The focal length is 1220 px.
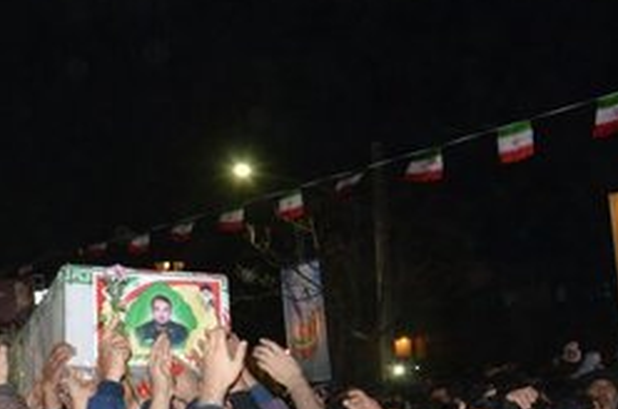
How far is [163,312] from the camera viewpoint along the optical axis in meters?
7.41

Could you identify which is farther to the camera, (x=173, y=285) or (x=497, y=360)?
(x=497, y=360)

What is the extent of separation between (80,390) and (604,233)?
4351 centimetres

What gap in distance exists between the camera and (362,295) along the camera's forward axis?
3888 cm

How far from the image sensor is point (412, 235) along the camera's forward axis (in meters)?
44.0

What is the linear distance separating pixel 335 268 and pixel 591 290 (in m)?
14.5

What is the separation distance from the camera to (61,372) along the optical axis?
6.87 m

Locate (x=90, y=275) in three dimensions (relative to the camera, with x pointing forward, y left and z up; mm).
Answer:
(7537, 1355, -441)

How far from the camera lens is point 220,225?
21626 mm

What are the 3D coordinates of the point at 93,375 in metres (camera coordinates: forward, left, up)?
(7.14, 1.28, -1.01)

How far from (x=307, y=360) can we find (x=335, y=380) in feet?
15.9

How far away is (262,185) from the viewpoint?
45.1m

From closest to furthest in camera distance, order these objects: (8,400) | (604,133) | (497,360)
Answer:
(8,400) → (604,133) → (497,360)

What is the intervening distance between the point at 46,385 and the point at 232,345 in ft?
5.29

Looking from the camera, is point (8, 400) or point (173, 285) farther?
point (173, 285)

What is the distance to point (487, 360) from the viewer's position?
154 feet

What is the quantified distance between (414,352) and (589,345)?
6366 mm

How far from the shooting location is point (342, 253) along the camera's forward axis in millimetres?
37712

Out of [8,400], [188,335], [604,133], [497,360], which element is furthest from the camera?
[497,360]

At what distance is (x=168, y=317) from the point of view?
741 cm

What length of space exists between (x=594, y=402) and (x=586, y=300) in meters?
39.0

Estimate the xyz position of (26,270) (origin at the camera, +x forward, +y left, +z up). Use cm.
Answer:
(3399, 794, -185)

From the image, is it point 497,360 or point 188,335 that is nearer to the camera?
point 188,335
